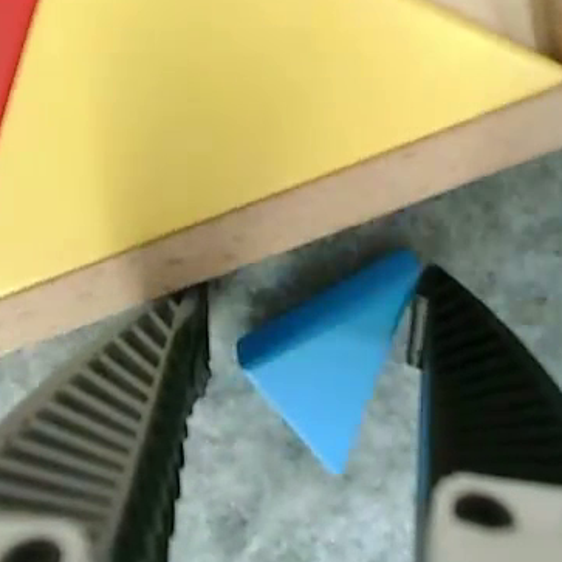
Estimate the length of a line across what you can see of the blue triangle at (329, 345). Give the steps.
Real size ≈ 2.1 cm
Edge pixels: (269, 322), (382, 366)
Size in pixels = √((382 − 269)² + (366 − 322)²) = 121 px
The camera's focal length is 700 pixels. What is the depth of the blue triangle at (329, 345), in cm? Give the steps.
Distance from the camera = focal length × real size ÷ size in pixels = 700 × 2.1 ÷ 121 = 12.1 cm
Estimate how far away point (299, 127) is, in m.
0.10
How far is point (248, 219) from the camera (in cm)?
11.0
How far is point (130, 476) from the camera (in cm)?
8.3
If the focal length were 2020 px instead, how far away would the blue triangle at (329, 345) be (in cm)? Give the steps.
Distance from the camera = focal length × real size ÷ size in pixels = 2020 × 2.1 ÷ 121 = 35.1 cm
